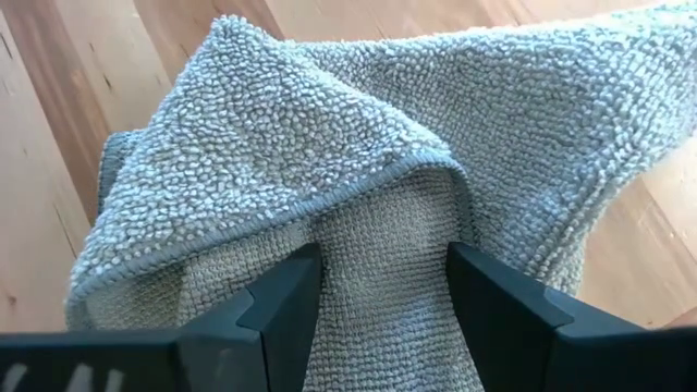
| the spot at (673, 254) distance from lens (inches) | 4.9 |
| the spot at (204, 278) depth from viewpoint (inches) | 3.7 |
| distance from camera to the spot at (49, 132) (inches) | 5.0 |
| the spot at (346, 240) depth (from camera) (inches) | 4.2 |
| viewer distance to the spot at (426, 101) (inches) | 4.3 |
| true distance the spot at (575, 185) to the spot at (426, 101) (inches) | 1.9 |
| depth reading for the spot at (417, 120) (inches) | 4.3 |
